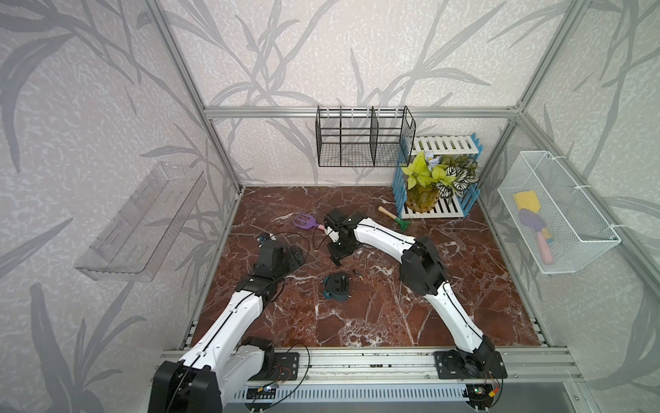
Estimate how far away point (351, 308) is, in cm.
86.9
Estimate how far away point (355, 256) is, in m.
0.992
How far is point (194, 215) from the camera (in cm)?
95.1
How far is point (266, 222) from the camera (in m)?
1.097
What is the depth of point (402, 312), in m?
0.857
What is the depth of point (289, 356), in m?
0.764
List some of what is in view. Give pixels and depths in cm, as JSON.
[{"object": "aluminium base rail", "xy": [310, 365], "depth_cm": 76.5}, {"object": "green wooden mini rake", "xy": [403, 224], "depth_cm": 108.8}]
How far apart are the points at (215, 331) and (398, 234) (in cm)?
45.5
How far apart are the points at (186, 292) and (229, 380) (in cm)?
51.4
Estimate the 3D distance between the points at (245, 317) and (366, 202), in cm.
75.4
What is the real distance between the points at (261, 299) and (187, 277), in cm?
49.9
